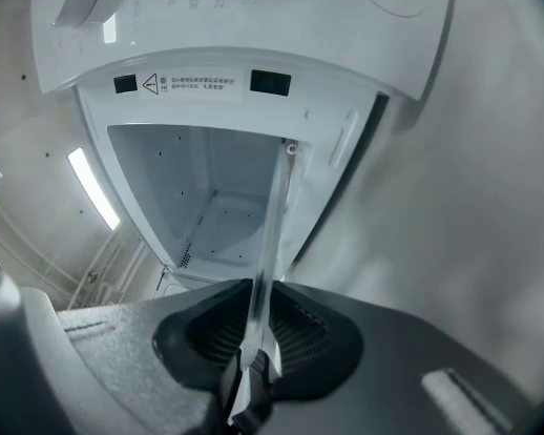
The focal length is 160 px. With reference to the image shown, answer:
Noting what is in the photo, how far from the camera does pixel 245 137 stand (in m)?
0.334

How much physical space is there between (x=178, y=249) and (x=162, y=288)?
0.080m

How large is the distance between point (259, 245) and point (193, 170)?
23.1cm

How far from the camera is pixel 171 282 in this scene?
268 millimetres

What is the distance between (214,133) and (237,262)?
0.296 m

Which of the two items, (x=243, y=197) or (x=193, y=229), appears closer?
(x=193, y=229)

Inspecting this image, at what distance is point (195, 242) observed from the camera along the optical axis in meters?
0.331

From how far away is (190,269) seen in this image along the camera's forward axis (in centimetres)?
29.0

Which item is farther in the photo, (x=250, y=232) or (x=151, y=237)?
(x=250, y=232)

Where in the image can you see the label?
(192, 83)

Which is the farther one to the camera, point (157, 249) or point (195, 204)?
point (195, 204)

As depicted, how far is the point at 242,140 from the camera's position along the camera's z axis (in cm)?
33.9

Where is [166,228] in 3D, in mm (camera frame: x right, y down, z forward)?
(-175, 21, 232)

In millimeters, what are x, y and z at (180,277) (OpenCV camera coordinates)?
(-181, 124, 279)

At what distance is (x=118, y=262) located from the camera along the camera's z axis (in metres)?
1.990

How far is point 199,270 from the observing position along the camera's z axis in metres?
0.294

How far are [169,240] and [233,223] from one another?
17.4cm

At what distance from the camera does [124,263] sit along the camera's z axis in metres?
2.084
